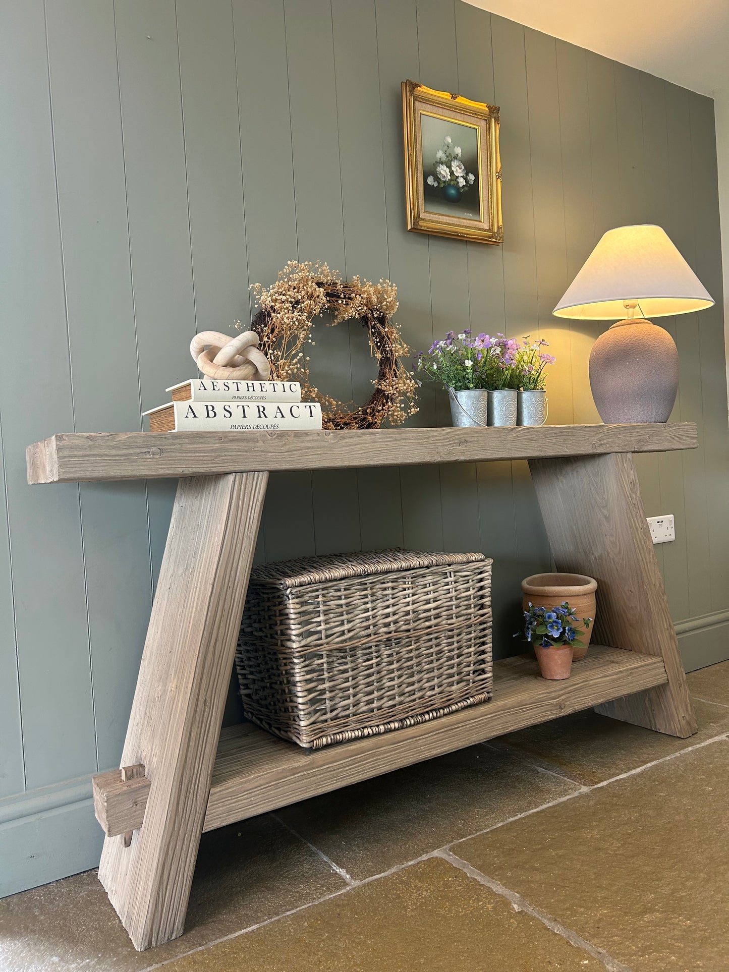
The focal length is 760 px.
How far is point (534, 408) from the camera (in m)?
1.778
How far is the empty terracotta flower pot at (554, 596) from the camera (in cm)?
176.7
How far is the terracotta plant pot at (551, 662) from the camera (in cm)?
168.1
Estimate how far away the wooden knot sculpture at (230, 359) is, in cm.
140.3
